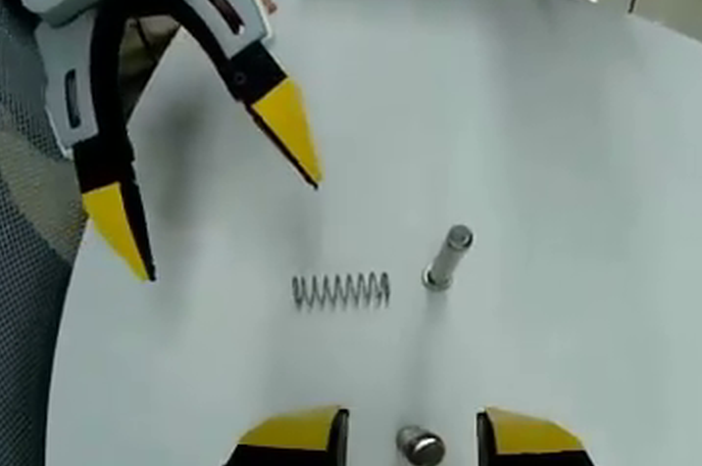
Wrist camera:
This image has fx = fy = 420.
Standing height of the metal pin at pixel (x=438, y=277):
6 centimeters
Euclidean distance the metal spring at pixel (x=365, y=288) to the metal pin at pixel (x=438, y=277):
4 centimeters
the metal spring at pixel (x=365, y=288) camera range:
23 centimeters
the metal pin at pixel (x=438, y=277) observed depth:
22 centimeters
